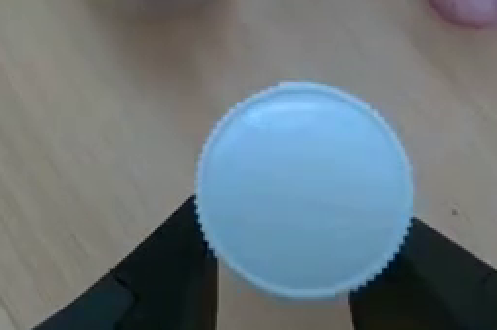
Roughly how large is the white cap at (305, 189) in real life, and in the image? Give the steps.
Physical size ≈ 2.6 cm
Edges: (305, 82), (305, 297)
Apparent size = 297 - 82 = 215 px
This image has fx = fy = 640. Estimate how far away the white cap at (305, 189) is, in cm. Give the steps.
Distance = focal length × physical size / apparent size = 640 × 2.6 / 215 = 7.7 cm
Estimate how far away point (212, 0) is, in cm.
15.6
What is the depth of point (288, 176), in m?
0.077
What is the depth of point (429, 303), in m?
0.067
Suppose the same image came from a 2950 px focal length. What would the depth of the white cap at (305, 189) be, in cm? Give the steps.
Distance = focal length × physical size / apparent size = 2950 × 2.6 / 215 = 35.7 cm
